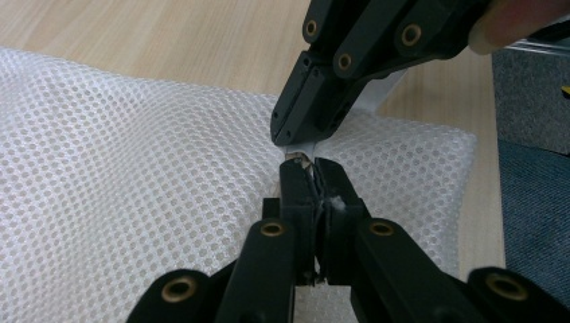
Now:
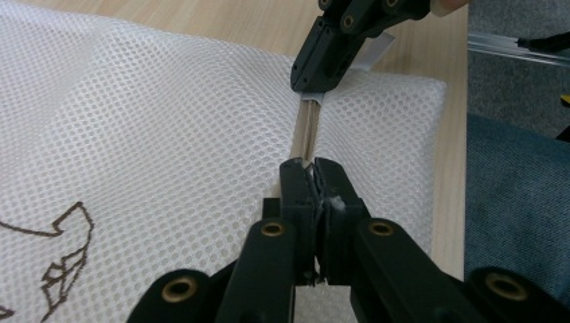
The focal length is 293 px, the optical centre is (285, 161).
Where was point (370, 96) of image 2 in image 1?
[375, 150]
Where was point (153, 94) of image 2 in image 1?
[96, 152]
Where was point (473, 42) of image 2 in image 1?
hidden
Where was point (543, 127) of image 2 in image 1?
[545, 121]
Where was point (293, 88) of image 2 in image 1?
[274, 141]
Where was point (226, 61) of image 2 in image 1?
[188, 104]
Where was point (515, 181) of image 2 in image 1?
[555, 232]
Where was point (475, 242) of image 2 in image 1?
hidden
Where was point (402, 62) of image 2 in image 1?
[412, 94]
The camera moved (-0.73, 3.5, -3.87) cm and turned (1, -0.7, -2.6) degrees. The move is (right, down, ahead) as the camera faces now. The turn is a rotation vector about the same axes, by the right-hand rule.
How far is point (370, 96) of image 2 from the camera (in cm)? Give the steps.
Match in image 1: (375, 150)
Lens distortion: small
With the camera's turn undone = (375, 150) rotated by (-1, 0.7, 2.6) degrees = (379, 159)
Shift in y = 159 - 96 = 63 px
Pixels from centre = 159 - 161 = -2 px
Depth = (focal length * move down - pixels from centre * move ahead) / shift = (293 * 3.5 - (-2) * (-3.87)) / 63 = (1025.5 - 7.74) / 63 = 1017.76 / 63 = 16.2 cm
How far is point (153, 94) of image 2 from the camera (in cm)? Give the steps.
Match in image 1: (96, 152)
Lens distortion: small
With the camera's turn undone = (96, 152) rotated by (-1, 0.7, 2.6) degrees = (102, 149)
Shift in y = 149 - 94 = 55 px
Pixels from centre = 149 - 161 = -12 px
Depth = (focal length * move down - pixels from centre * move ahead) / shift = (293 * 3.5 - (-12) * (-3.87)) / 55 = (1025.5 - 46.44) / 55 = 979.06 / 55 = 17.8 cm
